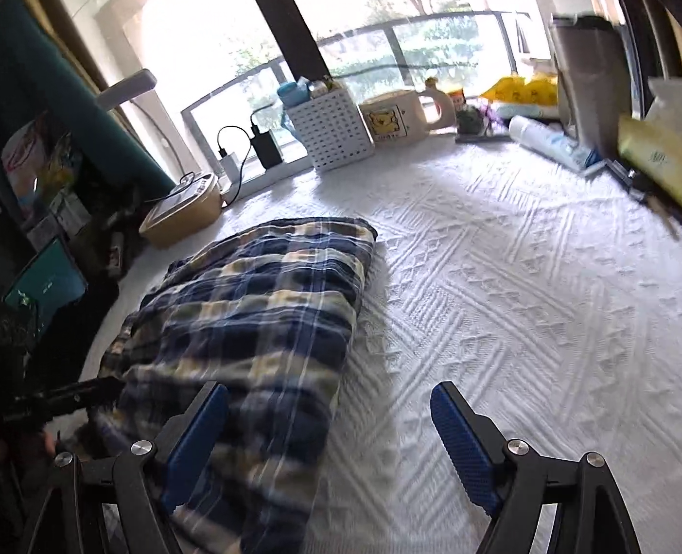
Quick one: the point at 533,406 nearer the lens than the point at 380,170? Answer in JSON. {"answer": true}
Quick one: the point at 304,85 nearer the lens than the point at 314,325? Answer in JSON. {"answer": false}
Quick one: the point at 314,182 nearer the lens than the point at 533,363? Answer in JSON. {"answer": false}
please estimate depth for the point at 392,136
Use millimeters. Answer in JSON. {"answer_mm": 409}
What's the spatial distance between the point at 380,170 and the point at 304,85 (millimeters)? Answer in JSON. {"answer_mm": 175}
